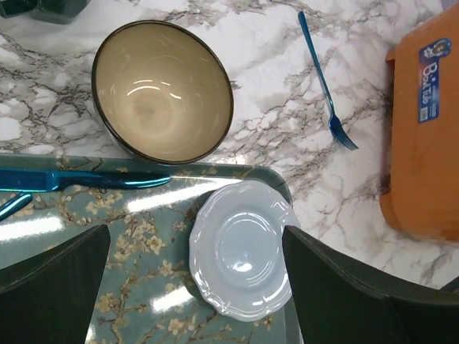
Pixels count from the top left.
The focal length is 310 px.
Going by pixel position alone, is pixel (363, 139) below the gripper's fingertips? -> No
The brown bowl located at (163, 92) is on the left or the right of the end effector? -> left
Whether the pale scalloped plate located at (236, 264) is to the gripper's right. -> Yes
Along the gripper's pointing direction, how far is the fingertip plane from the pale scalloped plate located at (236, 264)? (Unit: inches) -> 3.0
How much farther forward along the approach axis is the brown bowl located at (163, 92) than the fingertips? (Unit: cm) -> 20.4
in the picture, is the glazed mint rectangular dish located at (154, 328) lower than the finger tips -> Yes
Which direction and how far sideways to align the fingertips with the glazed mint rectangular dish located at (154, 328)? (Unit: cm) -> 4.6 to the left
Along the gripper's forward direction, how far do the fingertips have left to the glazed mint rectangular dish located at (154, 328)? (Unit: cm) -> 1.0
